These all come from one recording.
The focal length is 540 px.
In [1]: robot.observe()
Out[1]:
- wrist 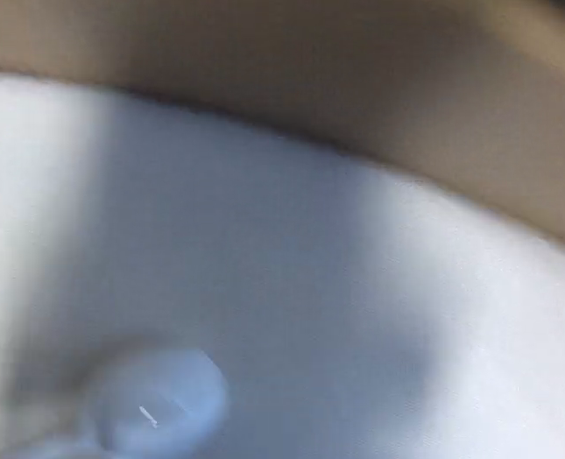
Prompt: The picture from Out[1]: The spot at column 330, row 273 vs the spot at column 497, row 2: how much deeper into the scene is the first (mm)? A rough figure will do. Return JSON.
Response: {"result_mm": 79}

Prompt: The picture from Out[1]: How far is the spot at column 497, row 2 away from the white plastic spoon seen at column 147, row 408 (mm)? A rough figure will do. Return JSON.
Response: {"result_mm": 138}

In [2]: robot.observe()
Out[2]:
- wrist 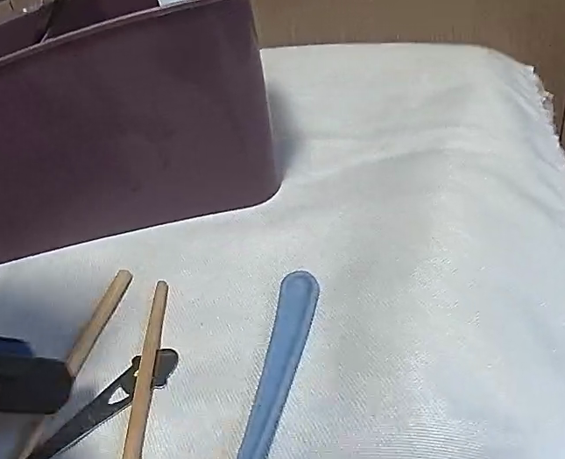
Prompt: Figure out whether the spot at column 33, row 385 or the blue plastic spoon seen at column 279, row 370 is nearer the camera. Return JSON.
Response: {"result": "spot at column 33, row 385"}

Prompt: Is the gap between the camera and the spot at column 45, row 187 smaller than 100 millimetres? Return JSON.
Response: {"result": false}

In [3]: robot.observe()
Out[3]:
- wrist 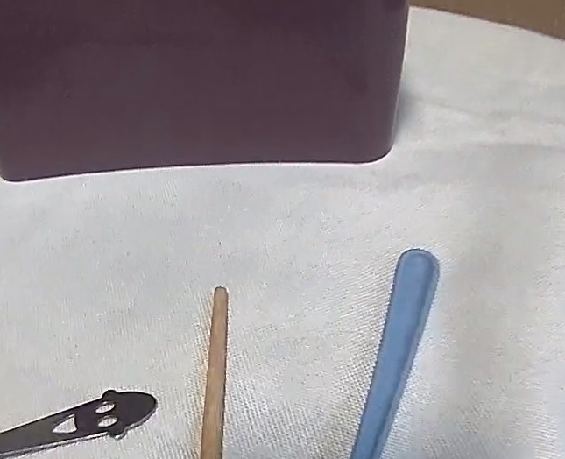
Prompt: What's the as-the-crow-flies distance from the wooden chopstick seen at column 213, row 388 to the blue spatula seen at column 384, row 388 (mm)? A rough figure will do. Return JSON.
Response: {"result_mm": 49}

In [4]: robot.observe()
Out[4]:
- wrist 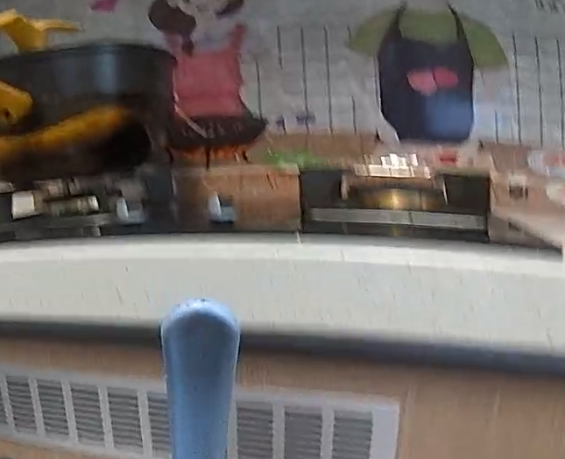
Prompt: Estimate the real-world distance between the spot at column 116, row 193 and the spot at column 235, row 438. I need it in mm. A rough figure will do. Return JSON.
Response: {"result_mm": 387}

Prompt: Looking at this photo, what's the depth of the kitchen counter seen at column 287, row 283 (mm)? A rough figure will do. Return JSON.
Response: {"result_mm": 347}

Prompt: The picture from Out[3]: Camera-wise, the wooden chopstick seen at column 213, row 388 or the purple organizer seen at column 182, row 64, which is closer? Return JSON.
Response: {"result": "wooden chopstick"}

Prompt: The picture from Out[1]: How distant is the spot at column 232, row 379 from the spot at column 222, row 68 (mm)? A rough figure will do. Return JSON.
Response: {"result_mm": 88}

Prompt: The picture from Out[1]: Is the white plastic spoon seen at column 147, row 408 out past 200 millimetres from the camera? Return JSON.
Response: {"result": false}

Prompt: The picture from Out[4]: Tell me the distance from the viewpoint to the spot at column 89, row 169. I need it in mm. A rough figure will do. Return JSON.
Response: {"result_mm": 638}

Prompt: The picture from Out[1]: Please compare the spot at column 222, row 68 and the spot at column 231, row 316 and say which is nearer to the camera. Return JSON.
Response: {"result": "spot at column 222, row 68"}

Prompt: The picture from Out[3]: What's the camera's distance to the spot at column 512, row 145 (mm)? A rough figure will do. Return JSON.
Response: {"result_mm": 228}

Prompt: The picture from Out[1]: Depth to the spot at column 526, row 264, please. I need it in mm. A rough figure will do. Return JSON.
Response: {"result_mm": 171}

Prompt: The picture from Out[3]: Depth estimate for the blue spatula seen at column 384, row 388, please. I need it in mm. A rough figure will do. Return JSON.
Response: {"result_mm": 146}

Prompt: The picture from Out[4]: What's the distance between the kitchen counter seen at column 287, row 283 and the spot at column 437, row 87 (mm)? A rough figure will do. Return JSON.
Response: {"result_mm": 650}

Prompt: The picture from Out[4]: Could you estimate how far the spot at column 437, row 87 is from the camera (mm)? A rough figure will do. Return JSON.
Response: {"result_mm": 870}

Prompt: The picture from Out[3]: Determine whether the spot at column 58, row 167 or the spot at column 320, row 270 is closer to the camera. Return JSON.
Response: {"result": "spot at column 320, row 270"}

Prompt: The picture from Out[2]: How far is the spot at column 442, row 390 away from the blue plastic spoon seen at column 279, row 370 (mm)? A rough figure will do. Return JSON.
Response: {"result_mm": 56}

